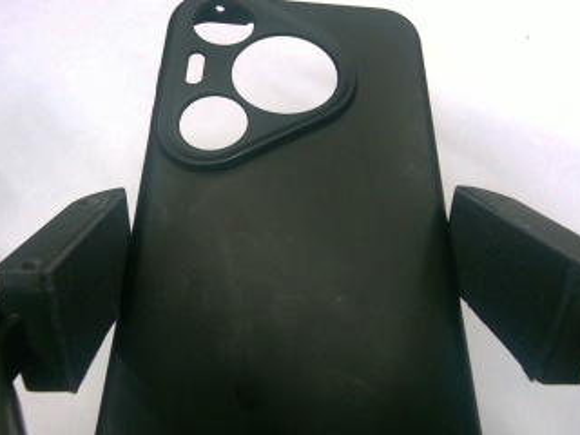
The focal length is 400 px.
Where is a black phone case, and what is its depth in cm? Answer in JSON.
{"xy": [290, 328], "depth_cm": 8.3}
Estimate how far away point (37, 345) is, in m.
0.066
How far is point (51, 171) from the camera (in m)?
0.235
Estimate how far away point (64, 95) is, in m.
0.268
